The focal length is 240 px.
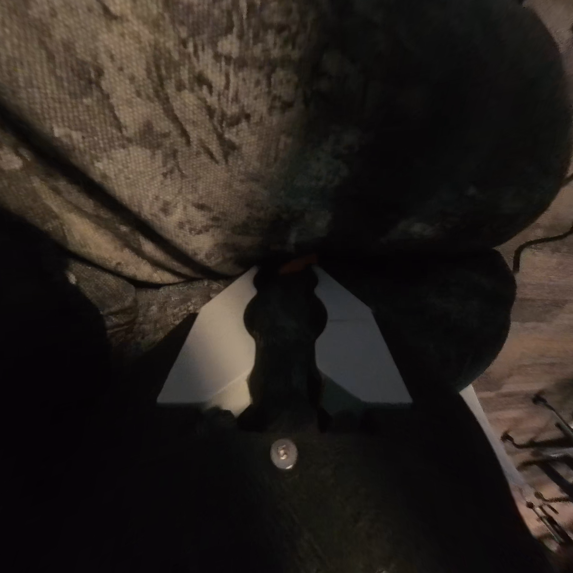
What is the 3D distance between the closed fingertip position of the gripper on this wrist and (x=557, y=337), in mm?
1926

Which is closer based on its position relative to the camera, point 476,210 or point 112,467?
point 112,467

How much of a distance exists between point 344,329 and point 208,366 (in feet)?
0.156

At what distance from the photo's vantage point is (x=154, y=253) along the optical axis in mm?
99

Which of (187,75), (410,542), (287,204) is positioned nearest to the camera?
(410,542)

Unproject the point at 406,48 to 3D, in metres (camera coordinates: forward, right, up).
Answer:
(0.075, 0.037, 0.074)

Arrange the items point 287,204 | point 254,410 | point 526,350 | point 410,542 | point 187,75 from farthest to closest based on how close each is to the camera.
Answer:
point 526,350 > point 254,410 > point 287,204 > point 187,75 > point 410,542

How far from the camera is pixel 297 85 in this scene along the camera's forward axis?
70 mm

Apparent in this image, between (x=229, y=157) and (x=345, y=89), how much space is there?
0.042 m

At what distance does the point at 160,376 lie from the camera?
0.232 ft

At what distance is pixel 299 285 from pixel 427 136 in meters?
0.085

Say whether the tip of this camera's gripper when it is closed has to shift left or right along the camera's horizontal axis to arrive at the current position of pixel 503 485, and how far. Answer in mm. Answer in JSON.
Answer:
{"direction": "right", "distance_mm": 44}

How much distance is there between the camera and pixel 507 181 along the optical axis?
0.372 feet

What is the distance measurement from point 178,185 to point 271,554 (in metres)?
0.091

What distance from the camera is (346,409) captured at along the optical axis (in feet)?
0.218

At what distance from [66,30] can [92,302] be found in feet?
0.262

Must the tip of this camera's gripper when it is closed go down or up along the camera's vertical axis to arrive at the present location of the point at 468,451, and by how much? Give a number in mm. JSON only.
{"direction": "down", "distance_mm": 50}

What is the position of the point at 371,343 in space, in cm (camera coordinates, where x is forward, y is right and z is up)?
(8.1, 2.9, -1.9)

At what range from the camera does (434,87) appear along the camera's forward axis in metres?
0.083

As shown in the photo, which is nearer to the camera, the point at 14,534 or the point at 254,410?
the point at 14,534

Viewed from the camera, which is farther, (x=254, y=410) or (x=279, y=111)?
(x=254, y=410)

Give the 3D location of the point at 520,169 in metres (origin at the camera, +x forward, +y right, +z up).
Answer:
(0.112, 0.109, 0.055)

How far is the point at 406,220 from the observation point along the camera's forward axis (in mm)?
114

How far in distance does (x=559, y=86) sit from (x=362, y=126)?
0.094 metres

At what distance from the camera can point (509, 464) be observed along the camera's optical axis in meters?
0.764

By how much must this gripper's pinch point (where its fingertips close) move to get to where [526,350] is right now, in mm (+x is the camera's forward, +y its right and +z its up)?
(1162, 1315, -364)

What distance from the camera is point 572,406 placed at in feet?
5.811
